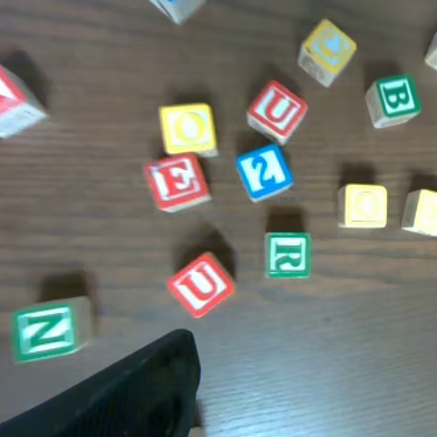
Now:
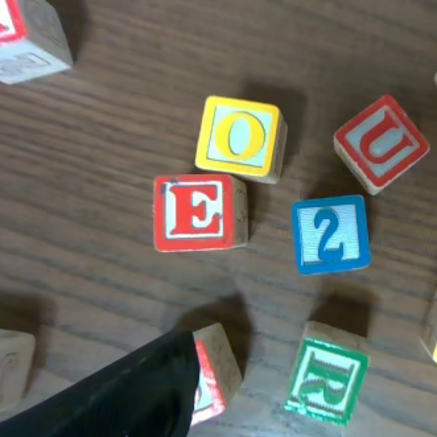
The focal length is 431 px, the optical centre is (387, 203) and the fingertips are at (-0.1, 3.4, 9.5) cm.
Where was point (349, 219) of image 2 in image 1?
[273, 159]
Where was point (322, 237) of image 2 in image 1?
[260, 174]
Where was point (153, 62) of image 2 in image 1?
[103, 98]
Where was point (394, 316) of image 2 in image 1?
[317, 215]
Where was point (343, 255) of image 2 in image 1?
[276, 181]
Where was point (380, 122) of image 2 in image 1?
[273, 96]
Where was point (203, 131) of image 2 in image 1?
[165, 130]
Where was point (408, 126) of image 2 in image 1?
[290, 95]
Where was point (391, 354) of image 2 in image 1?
[323, 238]
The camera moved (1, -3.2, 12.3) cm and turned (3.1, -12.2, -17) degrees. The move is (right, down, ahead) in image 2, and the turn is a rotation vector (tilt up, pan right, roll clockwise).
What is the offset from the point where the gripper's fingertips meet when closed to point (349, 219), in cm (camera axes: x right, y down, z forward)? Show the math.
In image 1: (273, 159)
Lens distortion: small
With the camera's turn undone = (273, 159) rotated by (-3.1, 12.2, 17) degrees = (380, 166)
Disparity in y = 166 − 219 = -53 px
Pixels from centre = 166 − 203 = -37 px
Depth = (focal length × move down − pixels from centre × move ahead) / disparity = (431 × (-3.2) − (-37) × 12.3) / (-53) = (-1379.2 − (-455.1)) / (-53) = -924.1 / (-53) = 17.4 cm
Right of the camera = (x − centre x) × depth / focal length = (349 − 387) × 17.4 / 431 = -1.5 cm
Down from the camera = (y − centre y) × depth / focal length = (219 − 203) × 17.4 / 431 = 0.6 cm
Offset = (right, down, depth) − fingertips = (-1.5, 0.6, 17.4) − (-0.1, 3.4, 9.5) = (-1.4, -2.8, 7.9) cm
Between the fingers? no
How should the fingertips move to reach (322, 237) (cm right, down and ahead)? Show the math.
In image 1: (260, 174)
Lens distortion: small
With the camera's turn undone = (260, 174) rotated by (-3.1, 12.2, 17) degrees = (364, 177)
Disparity in y = 177 − 237 = -60 px
Pixels from centre = 177 − 203 = -26 px
Depth = (focal length × move down − pixels from centre × move ahead) / disparity = (431 × (-3.2) − (-26) × 12.3) / (-60) = (-1379.2 − (-319.8)) / (-60) = -1059.4 / (-60) = 17.7 cm
Right of the camera = (x − centre x) × depth / focal length = (322 − 387) × 17.7 / 431 = -2.7 cm
Down from the camera = (y − centre y) × depth / focal length = (237 − 203) × 17.7 / 431 = 1.4 cm
Offset = (right, down, depth) − fingertips = (-2.7, 1.4, 17.7) − (-0.1, 3.4, 9.5) = (-2.6, -2.0, 8.2) cm
Between the fingers? no
